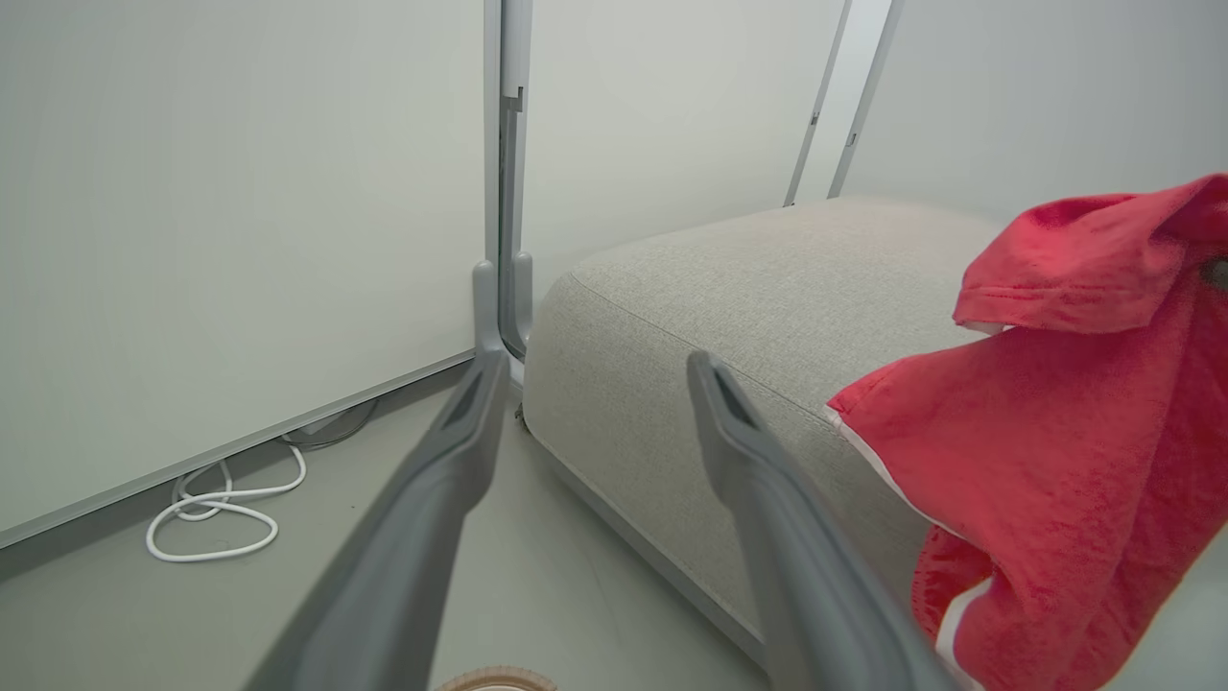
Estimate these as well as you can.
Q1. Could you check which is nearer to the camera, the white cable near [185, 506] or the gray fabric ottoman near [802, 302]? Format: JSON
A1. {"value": "gray fabric ottoman"}

